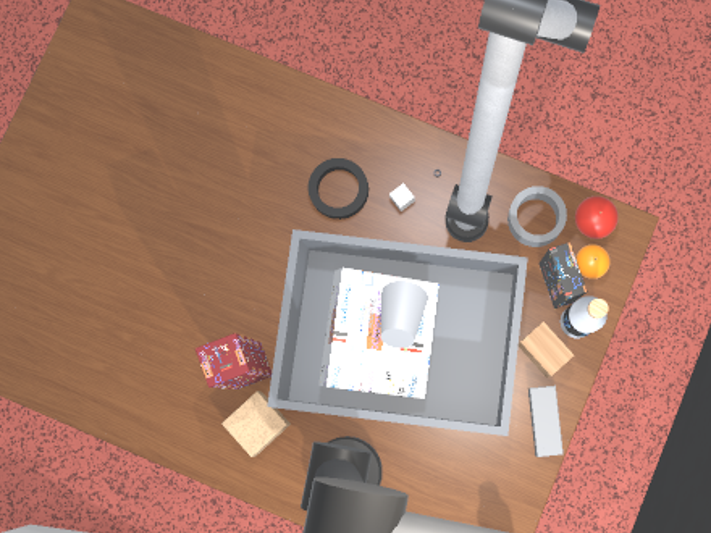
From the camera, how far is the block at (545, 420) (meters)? approximately 1.56 m
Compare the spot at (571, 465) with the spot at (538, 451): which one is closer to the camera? the spot at (538, 451)
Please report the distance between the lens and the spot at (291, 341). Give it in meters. approximately 1.61 m
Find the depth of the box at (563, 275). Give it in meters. approximately 1.48 m
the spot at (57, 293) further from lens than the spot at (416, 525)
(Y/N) Y
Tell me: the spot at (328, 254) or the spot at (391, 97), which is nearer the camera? the spot at (328, 254)
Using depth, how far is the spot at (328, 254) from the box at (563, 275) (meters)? approximately 0.44 m
